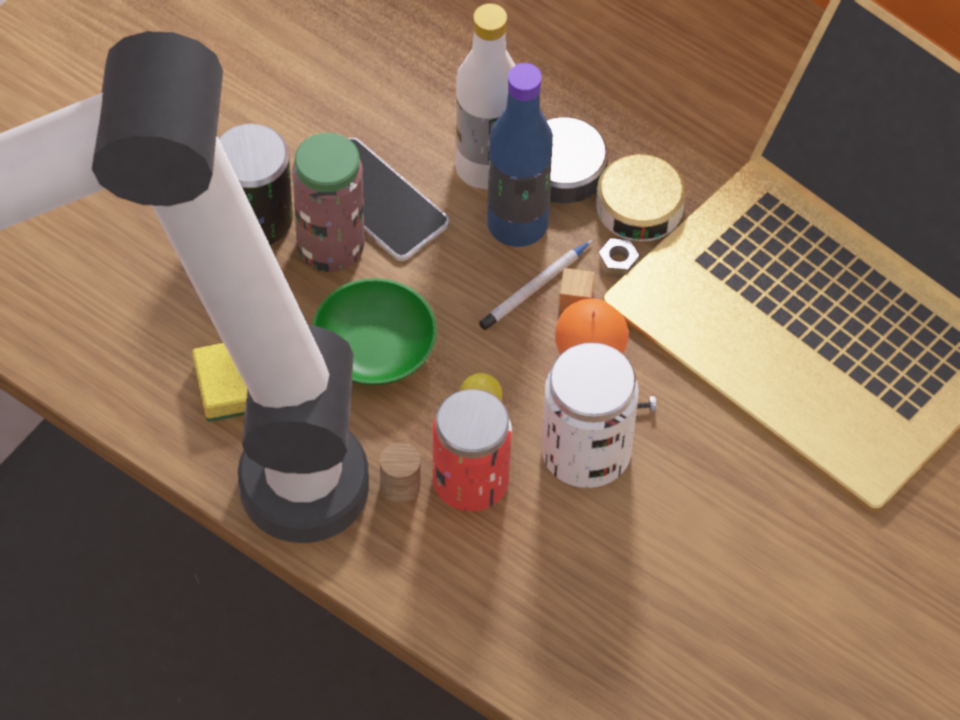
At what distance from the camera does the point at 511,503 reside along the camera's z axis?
2728mm

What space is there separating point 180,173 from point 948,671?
86.9 centimetres

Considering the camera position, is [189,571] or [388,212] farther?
[189,571]

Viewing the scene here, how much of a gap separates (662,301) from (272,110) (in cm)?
44.6

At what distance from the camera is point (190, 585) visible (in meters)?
3.515

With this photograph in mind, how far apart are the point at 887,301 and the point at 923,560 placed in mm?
274

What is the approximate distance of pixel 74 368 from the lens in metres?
2.797

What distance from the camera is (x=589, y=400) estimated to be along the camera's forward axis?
2636mm

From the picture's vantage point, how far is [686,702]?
2624 mm

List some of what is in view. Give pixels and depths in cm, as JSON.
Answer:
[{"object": "jar", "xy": [471, 450], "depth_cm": 263.0}, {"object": "can", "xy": [576, 160], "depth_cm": 289.2}]

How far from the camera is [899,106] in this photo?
2.816m

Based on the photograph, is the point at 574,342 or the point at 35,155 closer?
the point at 35,155

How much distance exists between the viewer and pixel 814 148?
9.449ft

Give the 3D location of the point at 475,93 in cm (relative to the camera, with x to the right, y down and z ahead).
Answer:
(-0.4, -25.1, 279.4)

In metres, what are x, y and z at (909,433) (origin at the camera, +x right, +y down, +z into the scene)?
(0.399, 0.068, 2.761)

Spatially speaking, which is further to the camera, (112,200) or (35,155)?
(112,200)

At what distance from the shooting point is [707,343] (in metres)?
2.810

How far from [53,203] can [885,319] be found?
0.907 meters
